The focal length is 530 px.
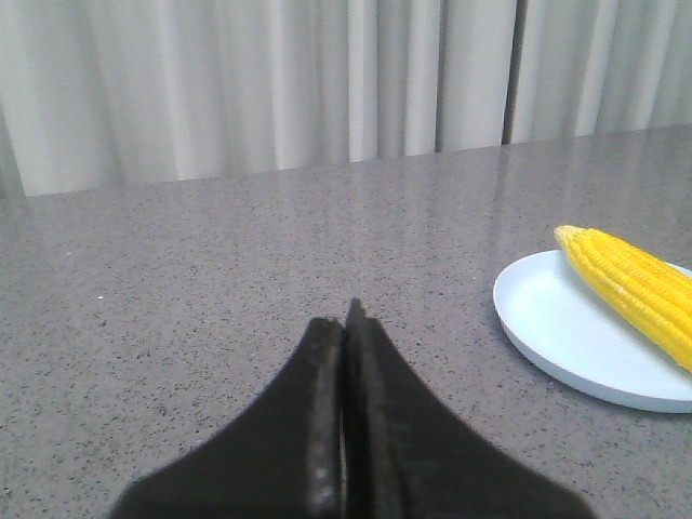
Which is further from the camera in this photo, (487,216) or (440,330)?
(487,216)

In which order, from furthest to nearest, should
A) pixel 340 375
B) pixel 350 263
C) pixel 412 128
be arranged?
pixel 412 128
pixel 350 263
pixel 340 375

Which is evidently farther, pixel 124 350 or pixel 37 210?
pixel 37 210

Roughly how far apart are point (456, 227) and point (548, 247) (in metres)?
0.093

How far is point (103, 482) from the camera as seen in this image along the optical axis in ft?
0.943

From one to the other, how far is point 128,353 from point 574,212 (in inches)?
18.46

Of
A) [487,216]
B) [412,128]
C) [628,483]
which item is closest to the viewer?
[628,483]

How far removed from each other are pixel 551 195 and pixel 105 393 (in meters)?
0.515

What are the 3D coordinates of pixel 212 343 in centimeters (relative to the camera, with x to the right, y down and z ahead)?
(-9.9, 8.0, 39.3)

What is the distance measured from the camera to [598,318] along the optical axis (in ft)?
1.314

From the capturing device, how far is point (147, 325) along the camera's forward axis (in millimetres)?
415

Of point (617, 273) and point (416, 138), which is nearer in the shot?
point (617, 273)

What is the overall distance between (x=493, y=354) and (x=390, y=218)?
0.795ft

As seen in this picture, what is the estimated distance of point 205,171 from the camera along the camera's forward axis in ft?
2.383

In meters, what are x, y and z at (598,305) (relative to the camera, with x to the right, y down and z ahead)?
(0.196, 0.055, 0.416)

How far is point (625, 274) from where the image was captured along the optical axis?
0.388 meters

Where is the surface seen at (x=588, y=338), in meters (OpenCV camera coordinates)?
(0.172, 0.074, 0.380)

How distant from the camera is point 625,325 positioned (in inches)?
15.41

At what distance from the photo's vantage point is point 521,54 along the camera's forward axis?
30.48 inches

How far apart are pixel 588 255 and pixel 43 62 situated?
0.615 m

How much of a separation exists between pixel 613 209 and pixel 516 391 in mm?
341

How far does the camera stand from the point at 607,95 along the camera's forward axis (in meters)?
0.843

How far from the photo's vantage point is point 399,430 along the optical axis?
0.074 metres
